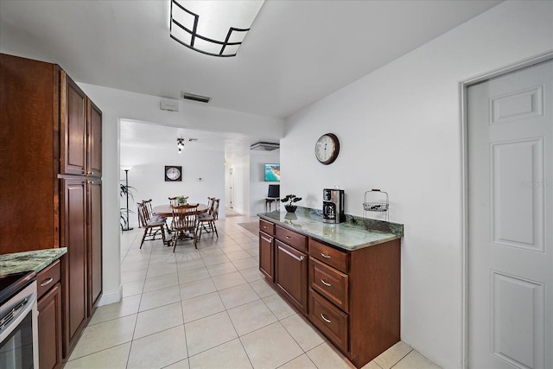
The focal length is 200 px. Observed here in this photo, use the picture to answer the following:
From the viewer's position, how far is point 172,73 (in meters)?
2.03

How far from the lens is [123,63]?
185 cm

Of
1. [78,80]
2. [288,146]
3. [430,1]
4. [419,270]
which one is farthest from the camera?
[288,146]

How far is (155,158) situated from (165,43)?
597cm

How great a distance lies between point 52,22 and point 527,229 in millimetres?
3312

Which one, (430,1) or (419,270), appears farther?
(419,270)

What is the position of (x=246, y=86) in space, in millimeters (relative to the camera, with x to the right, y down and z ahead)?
(-340, -1114, 2314)

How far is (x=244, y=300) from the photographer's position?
235 centimetres

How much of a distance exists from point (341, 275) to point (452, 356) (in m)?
0.93

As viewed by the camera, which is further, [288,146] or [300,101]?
[288,146]

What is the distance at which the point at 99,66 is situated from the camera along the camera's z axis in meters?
1.89

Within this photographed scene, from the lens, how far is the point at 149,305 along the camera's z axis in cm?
226

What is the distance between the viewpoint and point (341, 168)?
2367 millimetres

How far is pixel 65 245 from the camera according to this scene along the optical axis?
4.75 feet

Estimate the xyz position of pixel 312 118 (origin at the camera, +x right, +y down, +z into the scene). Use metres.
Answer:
(0.50, -0.92, 2.83)

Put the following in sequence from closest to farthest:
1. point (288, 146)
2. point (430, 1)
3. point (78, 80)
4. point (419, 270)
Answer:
point (430, 1), point (419, 270), point (78, 80), point (288, 146)

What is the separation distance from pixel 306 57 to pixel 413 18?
78 cm

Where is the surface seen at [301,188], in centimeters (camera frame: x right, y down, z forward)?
(37, 7, 306)

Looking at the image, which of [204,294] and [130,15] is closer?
[130,15]

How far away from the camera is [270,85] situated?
231 centimetres

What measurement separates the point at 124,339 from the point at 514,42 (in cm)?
355

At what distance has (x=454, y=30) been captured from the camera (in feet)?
4.71

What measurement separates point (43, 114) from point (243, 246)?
3.57m
